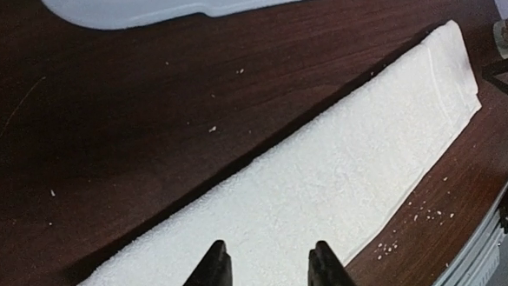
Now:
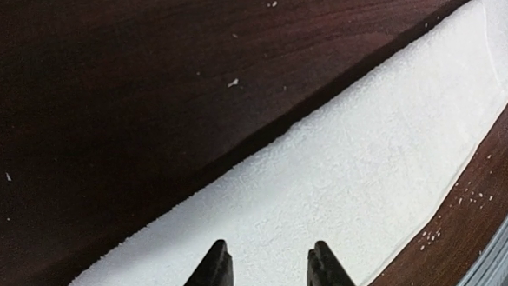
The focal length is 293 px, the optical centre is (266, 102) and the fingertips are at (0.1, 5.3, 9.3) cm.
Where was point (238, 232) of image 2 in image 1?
[216, 234]
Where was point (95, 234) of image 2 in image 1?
[115, 234]
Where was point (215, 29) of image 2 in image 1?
[199, 91]
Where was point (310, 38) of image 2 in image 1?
[268, 95]
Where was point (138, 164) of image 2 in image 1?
[147, 185]
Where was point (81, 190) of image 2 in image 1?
[106, 203]
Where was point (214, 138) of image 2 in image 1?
[200, 168]
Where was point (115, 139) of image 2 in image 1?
[132, 167]
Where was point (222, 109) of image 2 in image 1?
[205, 147]
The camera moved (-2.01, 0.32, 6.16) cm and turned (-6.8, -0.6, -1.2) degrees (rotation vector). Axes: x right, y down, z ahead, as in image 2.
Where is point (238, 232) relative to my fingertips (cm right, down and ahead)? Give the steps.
Same point in image 1: (216, 234)
Lens distortion: too large to triangulate
Depth ~ 13.8 cm
Right of the camera ~ -1.4 cm
Down from the camera ~ 6.6 cm
From the fingertips = (right, down, depth) - fingertips = (-1.4, 6.6, 13.8) - (0.1, 5.3, 9.3) = (-1.5, 1.3, 4.5) cm
Between the fingers? no
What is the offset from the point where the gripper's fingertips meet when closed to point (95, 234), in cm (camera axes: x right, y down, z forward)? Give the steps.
Same point in image 1: (115, 234)
Lens distortion: large, but it mostly cancels out here
With the camera's turn undone = (115, 234) rotated by (6.8, 0.6, 1.2) degrees = (123, 191)
Disparity in y = 191 - 234 = -43 px
Pixels from centre = 191 - 102 = 89 px
Depth = (focal length * move down - pixels from centre * move ahead) / disparity = (293 * 0.32 - 89 * 6.16) / (-43) = (93.76 - 548.24) / (-43) = -454.48 / (-43) = 10.6 cm
Right of the camera ~ -7.7 cm
Down from the camera ~ 5.9 cm
From the fingertips = (right, down, depth) - fingertips = (-7.7, 5.9, 10.6) - (0.1, 5.3, 9.3) = (-7.8, 0.6, 1.3) cm
Between the fingers? no
